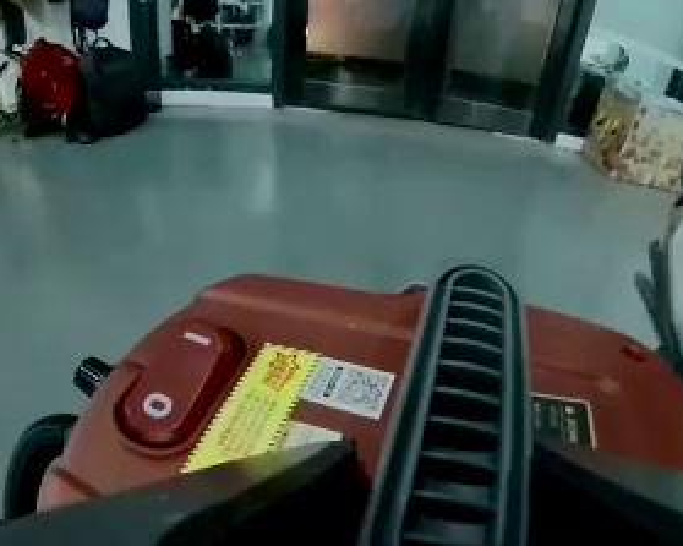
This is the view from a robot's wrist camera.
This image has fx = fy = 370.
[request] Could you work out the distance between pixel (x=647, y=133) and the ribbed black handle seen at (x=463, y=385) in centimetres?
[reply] 219cm
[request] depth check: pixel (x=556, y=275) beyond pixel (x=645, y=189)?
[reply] no
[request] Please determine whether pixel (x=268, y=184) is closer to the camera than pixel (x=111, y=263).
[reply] no
